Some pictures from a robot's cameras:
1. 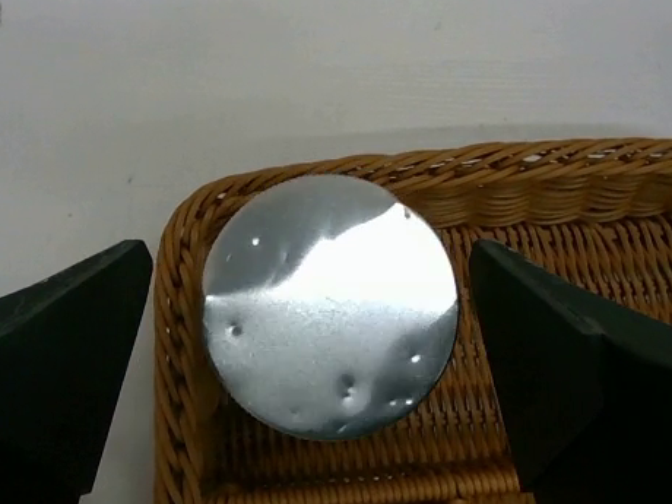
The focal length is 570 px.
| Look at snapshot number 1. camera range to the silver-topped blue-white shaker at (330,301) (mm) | 124 |
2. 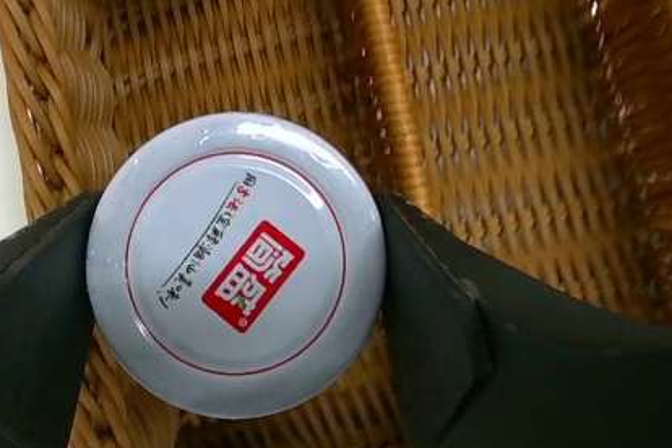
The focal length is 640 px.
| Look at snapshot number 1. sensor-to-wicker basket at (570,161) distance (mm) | 248 |
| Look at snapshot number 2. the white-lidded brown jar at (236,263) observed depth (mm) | 122 |
